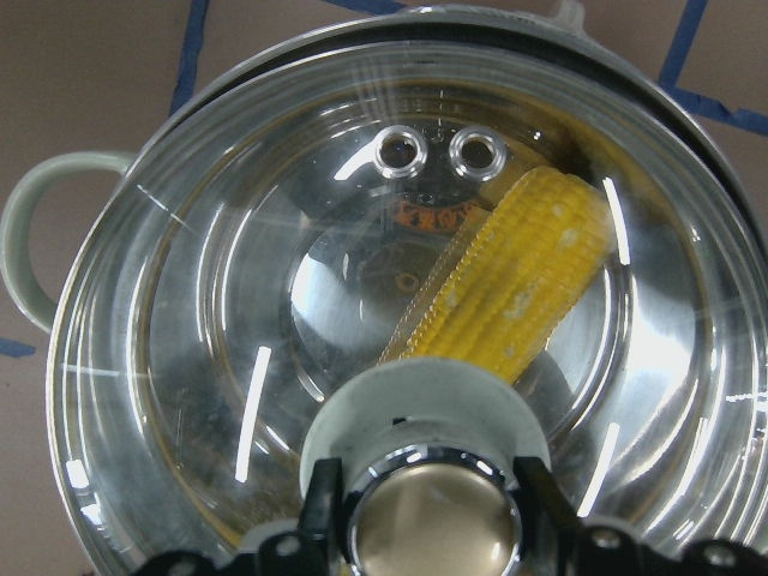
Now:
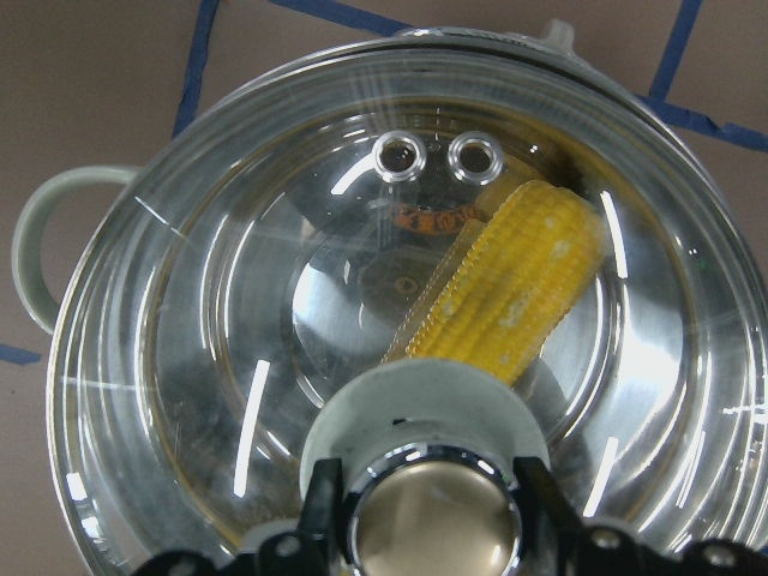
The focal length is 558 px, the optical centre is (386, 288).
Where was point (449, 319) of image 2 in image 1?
[452, 311]
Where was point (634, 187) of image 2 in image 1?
[646, 175]
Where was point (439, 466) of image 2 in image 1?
[439, 467]
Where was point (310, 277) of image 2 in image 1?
[309, 268]
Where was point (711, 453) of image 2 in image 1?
[721, 448]
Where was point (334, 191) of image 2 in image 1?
[332, 180]
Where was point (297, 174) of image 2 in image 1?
[295, 162]
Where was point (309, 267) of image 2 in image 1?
[307, 257]
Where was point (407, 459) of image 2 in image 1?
[407, 460]
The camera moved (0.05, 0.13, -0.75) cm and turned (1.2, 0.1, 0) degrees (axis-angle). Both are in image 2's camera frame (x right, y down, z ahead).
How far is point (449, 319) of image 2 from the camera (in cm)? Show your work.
Match in image 1: (452, 311)
Lens distortion: small
Corrected for the turn = (452, 311) rotated by (-1.2, -0.1, 0) degrees = (451, 323)
Disparity in y = 323 - 319 = 4 px, too small to triangulate
Depth by eye ~ 22.3 cm
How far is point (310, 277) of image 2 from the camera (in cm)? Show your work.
Match in image 1: (309, 268)
Lens distortion: small
Corrected for the turn = (309, 268) rotated by (-1.2, -0.1, 0) degrees = (308, 280)
Disparity in y = 280 - 277 = 3 px, too small to triangulate
Depth by eye ~ 27.2 cm
